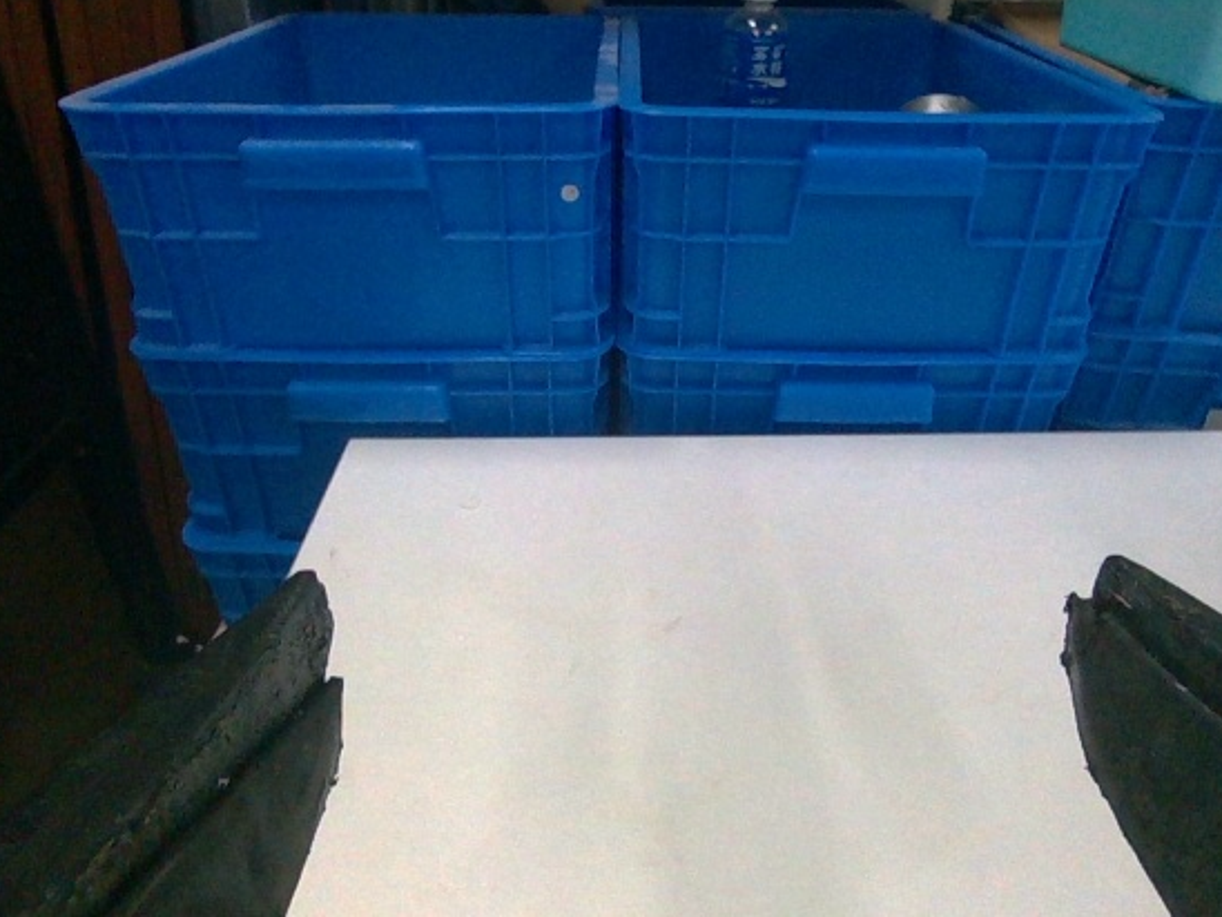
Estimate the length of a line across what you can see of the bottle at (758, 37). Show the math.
Physical size ≈ 5.5 cm
Edge pixels: (723, 37), (786, 37)
Size in the image = 786 - 723 = 63 px
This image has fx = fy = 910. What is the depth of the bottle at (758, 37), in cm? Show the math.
Depth = focal length · physical size / size in the image = 910 · 5.5 / 63 = 79.4 cm
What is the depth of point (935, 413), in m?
0.609
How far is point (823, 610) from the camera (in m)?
0.461
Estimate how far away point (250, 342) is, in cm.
57.0
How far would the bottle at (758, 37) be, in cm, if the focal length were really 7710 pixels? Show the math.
Depth = focal length · physical size / size in the image = 7710 · 5.5 / 63 = 673.1 cm
